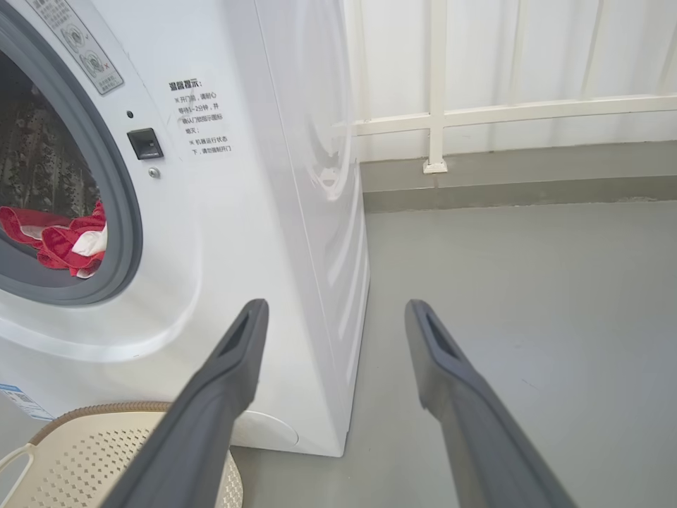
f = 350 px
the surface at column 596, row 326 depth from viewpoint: 57.8 cm
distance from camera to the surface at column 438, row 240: 83.4 cm
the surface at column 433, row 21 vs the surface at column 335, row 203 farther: the surface at column 433, row 21
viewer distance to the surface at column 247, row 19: 19.4 cm
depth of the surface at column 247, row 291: 28.2 cm
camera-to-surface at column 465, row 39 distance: 80.1 cm
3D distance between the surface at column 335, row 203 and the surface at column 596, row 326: 50.1 cm
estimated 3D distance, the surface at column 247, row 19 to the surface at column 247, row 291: 19.0 cm
